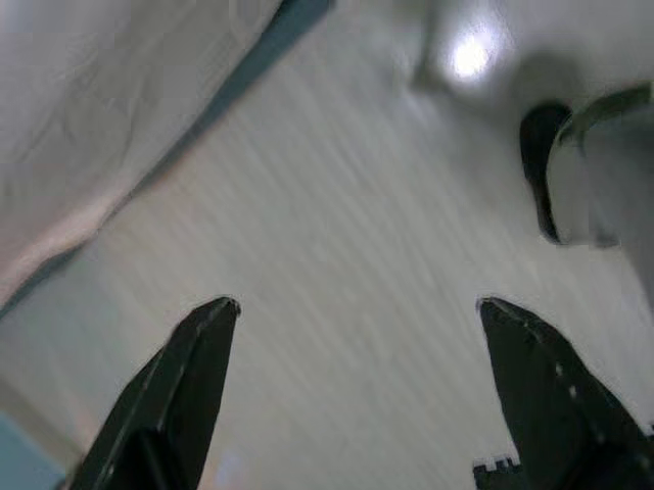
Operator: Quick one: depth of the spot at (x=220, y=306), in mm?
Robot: 98
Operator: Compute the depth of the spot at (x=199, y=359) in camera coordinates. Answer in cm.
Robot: 8.1
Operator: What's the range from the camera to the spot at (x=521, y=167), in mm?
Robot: 590
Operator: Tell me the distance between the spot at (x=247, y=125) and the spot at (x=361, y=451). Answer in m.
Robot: 0.747
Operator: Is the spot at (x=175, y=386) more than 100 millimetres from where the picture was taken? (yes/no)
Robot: no
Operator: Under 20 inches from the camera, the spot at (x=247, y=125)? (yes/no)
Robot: no
